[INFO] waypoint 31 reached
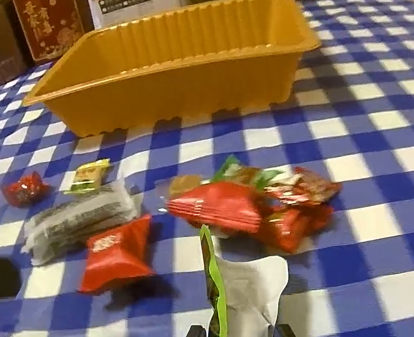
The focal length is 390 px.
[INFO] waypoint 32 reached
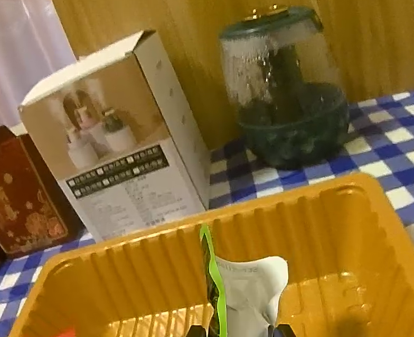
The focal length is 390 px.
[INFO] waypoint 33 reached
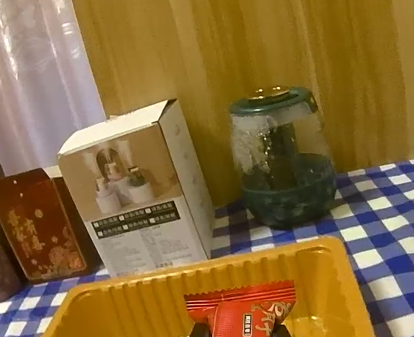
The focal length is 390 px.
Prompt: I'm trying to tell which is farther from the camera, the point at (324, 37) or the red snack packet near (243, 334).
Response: The point at (324, 37)

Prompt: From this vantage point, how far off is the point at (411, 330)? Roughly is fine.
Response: 0.28 m

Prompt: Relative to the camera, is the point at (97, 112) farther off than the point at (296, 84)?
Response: Yes

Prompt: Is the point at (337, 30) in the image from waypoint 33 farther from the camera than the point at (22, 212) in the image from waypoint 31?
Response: Yes

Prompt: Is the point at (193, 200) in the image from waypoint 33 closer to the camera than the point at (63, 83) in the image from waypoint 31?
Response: No

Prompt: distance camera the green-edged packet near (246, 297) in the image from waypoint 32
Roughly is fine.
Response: 0.14 m

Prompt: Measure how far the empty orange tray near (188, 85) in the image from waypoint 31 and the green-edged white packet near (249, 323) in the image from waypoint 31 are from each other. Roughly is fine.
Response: 0.26 m

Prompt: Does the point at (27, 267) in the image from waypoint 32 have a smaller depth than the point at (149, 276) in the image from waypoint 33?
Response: No

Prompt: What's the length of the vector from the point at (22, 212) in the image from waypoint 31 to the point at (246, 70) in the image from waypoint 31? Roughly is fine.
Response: 0.23 m

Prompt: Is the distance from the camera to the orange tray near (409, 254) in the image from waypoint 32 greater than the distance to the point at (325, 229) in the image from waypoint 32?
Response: No

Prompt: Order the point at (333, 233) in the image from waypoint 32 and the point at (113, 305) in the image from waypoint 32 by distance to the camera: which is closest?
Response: The point at (333, 233) in the image from waypoint 32

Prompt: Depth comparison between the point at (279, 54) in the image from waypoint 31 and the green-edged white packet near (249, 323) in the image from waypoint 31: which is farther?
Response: The point at (279, 54) in the image from waypoint 31

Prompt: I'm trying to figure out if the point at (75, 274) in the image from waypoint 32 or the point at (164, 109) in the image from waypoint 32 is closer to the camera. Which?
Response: The point at (75, 274) in the image from waypoint 32

